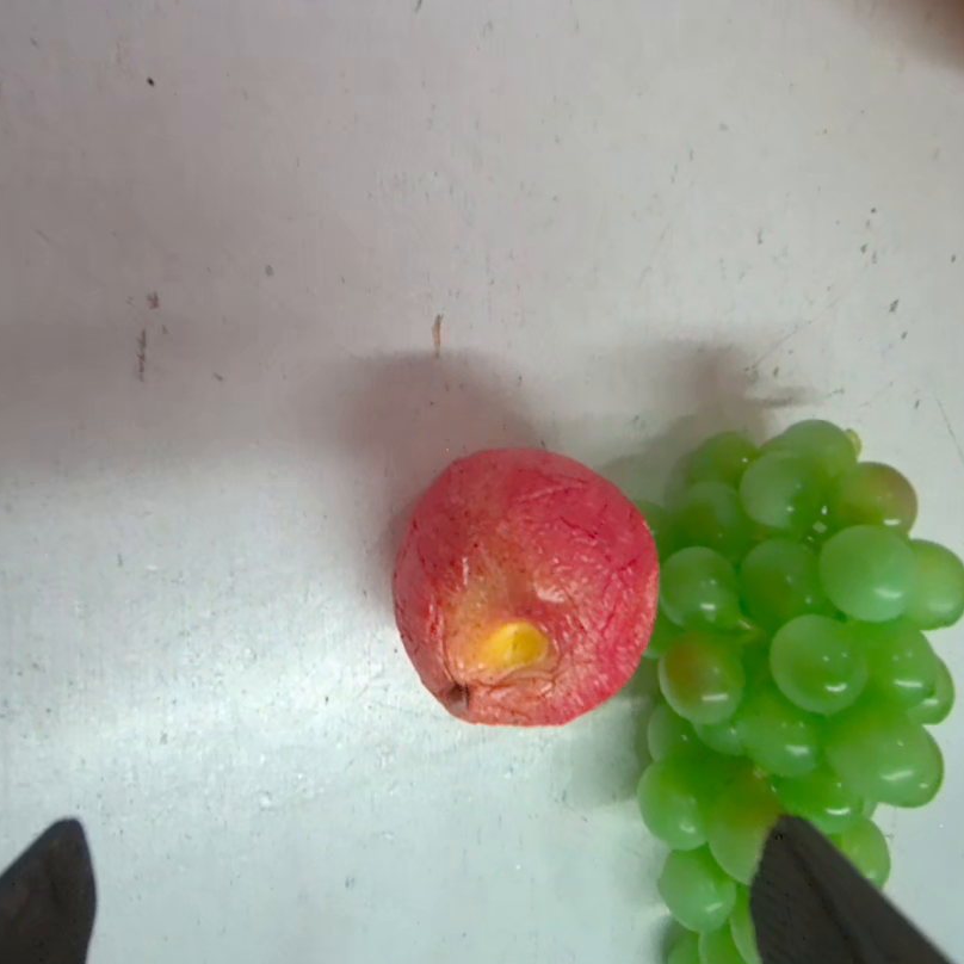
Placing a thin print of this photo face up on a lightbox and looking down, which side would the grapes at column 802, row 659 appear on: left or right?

right

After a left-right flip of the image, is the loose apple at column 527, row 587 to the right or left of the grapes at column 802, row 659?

right

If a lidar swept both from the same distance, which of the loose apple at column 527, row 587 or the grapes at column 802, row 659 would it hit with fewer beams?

the grapes

